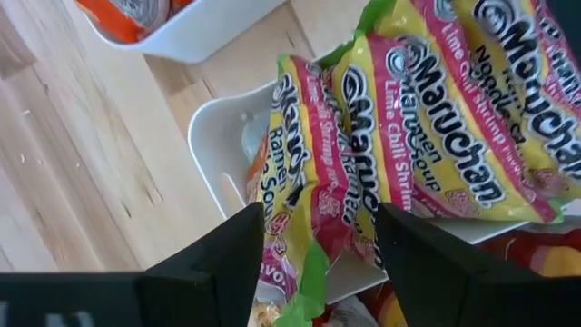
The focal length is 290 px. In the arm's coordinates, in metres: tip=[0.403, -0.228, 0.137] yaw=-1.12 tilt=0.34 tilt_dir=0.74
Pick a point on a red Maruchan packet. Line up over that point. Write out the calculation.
Red Maruchan packet: pixel (368, 75)
Spot straight below the gripper: (322, 213)
Error right in the picture ≈ 0.021 m
Error up in the picture ≈ 0.059 m
Picture right, in the arm's axes = (cos(yaw), sin(yaw)) = (cos(-1.12), sin(-1.12)) = (0.436, -0.900)
Picture up, in the arm's axes = (-sin(yaw), cos(yaw)) = (0.900, 0.436)
Move = error right × picture right + error up × picture up = 0.021 × (0.436, -0.900) + 0.059 × (0.900, 0.436) = (0.062, 0.007) m
New position = tip + move = (0.403, -0.228) + (0.062, 0.007) = (0.465, -0.221) m
Length of the move = √(0.062² + 0.007²) = 0.062 m
Lined up already (within 0.02 m)? 0.062 ≥ 0.02, so no
